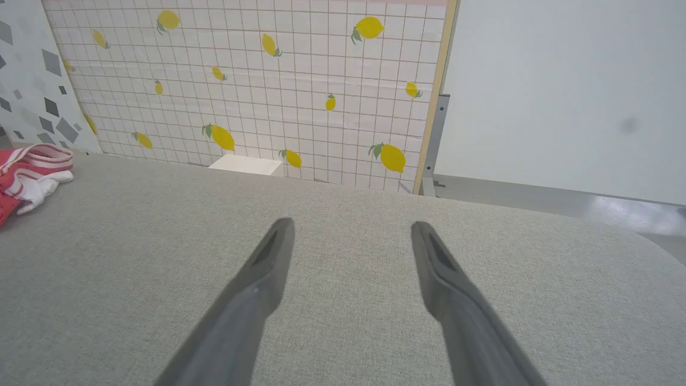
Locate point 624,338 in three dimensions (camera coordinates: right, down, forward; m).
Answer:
(0.254, 0.131, 0.252)

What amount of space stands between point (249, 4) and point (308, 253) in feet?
2.56

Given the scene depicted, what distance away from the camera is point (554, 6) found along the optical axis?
81.3 cm

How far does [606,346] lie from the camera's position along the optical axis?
0.24 metres

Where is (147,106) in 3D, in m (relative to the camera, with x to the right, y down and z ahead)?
(-0.687, -0.303, 1.031)

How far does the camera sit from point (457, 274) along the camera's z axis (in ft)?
0.27

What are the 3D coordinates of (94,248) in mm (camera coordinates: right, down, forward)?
(-271, 61, 313)

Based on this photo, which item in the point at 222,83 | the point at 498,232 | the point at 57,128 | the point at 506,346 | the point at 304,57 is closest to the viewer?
the point at 506,346

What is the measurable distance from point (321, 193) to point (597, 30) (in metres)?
0.96

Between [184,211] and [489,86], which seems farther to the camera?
[489,86]

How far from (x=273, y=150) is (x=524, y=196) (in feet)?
3.10

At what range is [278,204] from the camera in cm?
40.4

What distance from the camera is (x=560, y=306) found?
277mm

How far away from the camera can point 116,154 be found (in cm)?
117.9

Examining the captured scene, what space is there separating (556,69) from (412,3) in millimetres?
511

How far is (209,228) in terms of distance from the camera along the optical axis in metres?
0.35

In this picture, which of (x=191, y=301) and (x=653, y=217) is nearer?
(x=191, y=301)

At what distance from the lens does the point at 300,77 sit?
2.867ft

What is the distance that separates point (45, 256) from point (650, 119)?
145.1 cm

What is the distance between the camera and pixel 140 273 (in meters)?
0.29

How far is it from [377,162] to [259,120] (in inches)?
16.15

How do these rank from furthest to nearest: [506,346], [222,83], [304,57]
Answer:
1. [222,83]
2. [304,57]
3. [506,346]

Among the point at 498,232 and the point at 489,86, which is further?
the point at 489,86
